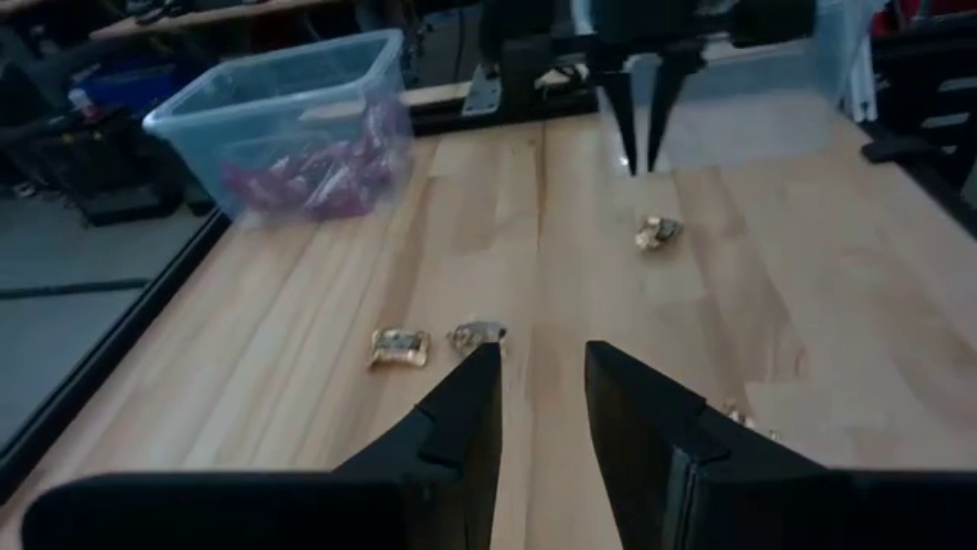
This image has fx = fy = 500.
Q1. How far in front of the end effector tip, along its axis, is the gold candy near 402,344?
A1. 25.2 cm.

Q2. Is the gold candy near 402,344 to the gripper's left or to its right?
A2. Left.

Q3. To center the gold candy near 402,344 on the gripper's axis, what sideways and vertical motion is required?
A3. 8.2 cm left; 12.6 cm down.

